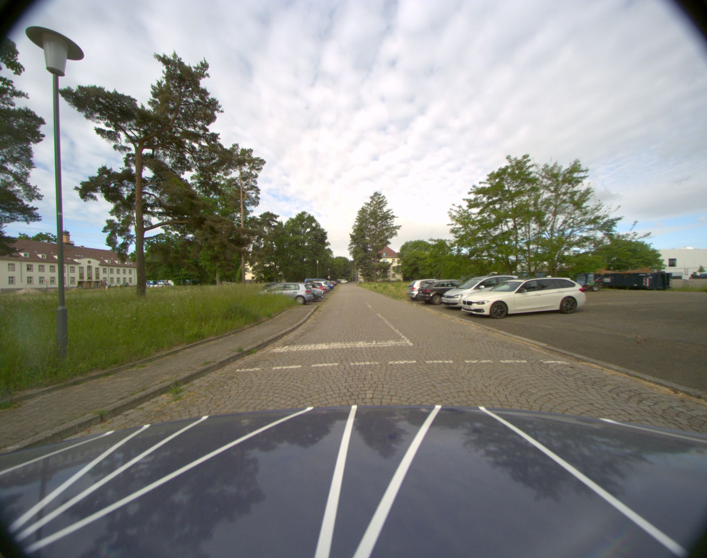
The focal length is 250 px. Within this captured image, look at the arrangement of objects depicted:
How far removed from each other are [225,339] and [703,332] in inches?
502

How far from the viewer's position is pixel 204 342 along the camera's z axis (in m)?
6.32

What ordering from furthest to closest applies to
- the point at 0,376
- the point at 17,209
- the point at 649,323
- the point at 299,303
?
the point at 17,209 → the point at 299,303 → the point at 649,323 → the point at 0,376

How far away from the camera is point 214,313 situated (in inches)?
302

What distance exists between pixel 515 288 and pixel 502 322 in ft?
8.35

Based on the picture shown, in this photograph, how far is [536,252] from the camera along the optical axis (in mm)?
20260

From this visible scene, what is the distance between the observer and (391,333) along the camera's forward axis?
771cm

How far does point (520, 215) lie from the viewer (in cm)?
1711

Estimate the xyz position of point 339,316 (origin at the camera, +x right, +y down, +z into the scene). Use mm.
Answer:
(-730, 1618, 11544)

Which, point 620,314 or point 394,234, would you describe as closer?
point 620,314

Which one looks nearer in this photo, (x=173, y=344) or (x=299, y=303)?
(x=173, y=344)

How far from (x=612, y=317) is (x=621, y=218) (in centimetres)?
1244

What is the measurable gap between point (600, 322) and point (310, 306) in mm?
13620

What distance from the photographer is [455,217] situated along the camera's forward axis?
19783 mm

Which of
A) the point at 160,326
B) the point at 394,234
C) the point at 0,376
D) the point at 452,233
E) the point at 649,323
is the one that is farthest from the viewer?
the point at 394,234

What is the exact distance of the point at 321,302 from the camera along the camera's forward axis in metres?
18.8

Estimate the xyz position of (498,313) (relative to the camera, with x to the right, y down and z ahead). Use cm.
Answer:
(529, 115, 915)

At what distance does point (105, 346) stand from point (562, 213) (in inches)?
955

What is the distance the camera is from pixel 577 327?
778 cm

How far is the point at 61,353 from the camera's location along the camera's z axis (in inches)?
159

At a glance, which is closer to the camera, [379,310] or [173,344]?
[173,344]

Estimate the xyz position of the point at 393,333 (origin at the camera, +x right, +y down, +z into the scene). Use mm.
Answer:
(1189, 1593, 7699)

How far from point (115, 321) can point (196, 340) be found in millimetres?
2079
